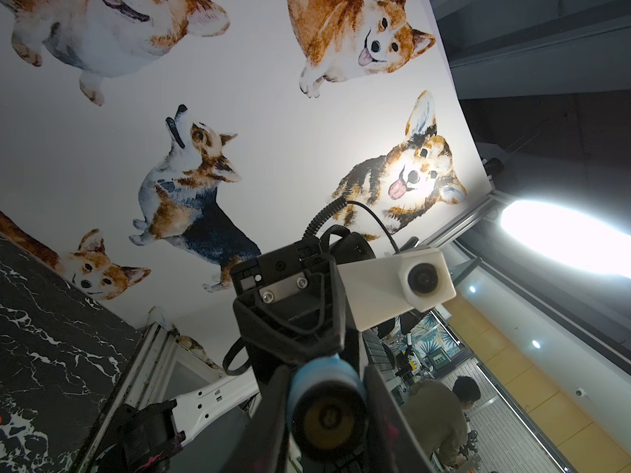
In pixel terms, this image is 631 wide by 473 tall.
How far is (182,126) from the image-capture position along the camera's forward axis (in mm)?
554

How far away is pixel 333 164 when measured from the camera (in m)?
0.620

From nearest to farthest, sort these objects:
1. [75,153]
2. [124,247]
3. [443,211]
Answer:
1. [75,153]
2. [124,247]
3. [443,211]

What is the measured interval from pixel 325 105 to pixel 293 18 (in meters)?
0.157

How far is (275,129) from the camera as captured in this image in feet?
1.894

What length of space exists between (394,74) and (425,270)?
1.717 feet

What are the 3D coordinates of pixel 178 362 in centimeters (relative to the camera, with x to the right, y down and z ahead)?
(-34.5, 29.8, 69.9)

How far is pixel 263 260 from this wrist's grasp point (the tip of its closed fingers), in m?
0.109

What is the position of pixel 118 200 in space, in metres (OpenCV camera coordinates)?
(-0.420, -0.072, 0.591)

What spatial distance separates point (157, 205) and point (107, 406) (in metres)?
0.370

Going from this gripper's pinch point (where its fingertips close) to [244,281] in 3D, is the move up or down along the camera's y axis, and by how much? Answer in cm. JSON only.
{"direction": "up", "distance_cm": 2.0}

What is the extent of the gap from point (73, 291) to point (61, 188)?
200 mm

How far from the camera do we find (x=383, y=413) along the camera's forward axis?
66mm

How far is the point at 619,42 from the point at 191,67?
234.5 cm

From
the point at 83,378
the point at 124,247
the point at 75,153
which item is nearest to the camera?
the point at 83,378

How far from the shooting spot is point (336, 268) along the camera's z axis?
0.525 ft

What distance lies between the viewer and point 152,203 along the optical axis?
1.978ft

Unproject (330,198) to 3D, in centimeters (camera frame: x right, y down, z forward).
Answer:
(3.8, -8.8, 64.9)

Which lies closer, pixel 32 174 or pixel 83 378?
pixel 83 378

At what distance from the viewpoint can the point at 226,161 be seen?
590 mm

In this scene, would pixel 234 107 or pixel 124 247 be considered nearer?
pixel 234 107

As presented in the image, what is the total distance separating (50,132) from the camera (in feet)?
1.737

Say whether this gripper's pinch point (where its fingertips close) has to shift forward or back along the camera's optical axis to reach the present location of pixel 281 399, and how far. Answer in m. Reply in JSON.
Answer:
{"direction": "back", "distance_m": 0.021}

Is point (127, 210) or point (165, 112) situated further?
point (127, 210)

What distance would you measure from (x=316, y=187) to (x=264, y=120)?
179 millimetres

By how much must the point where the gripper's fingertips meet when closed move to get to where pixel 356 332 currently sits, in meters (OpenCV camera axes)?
(0.019, 0.004, 0.059)

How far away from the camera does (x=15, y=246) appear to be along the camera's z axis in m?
0.541
